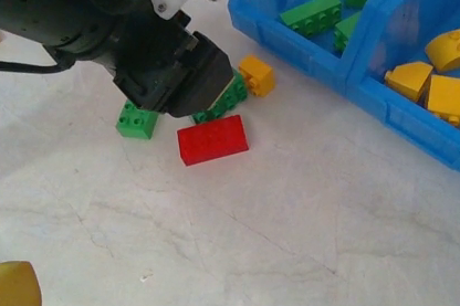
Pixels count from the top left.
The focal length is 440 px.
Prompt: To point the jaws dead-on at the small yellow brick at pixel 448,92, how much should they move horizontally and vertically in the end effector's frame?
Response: To line the gripper up with the small yellow brick at pixel 448,92 in its own frame, it should move 17.5 cm right and 7.3 cm down.

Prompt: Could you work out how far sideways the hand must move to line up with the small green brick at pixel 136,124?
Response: The arm's lateral step to align the jaws with the small green brick at pixel 136,124 is 11.2 cm left.

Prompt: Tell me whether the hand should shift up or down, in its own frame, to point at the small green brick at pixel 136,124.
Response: To aim directly at the small green brick at pixel 136,124, the end effector must shift, in its own frame, down.

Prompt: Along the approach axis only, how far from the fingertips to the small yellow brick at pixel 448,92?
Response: Measured along the approach axis, the fingertips are short of the small yellow brick at pixel 448,92 by 28.6 cm.

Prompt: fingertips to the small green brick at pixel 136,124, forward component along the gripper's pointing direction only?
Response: Only counting the approach direction, the small green brick at pixel 136,124 is forward of the fingertip plane by 32.0 cm.

